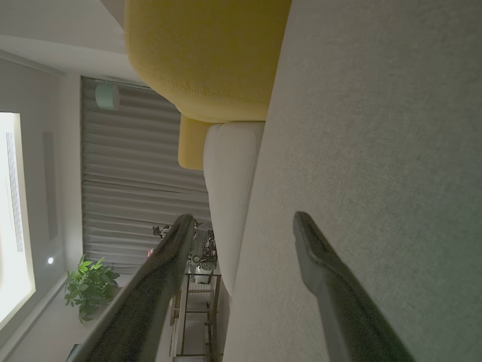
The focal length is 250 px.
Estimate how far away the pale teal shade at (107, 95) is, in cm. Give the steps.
Physical size ≈ 31.0 cm
Edge pixels: (107, 82), (107, 109)
Apparent size = 109 − 82 = 27 px
Distance from the camera = focal length × physical size / apparent size = 250 × 31.0 / 27 = 287.0 cm
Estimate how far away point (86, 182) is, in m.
3.703
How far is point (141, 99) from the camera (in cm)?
345.4
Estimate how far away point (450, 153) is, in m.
0.116
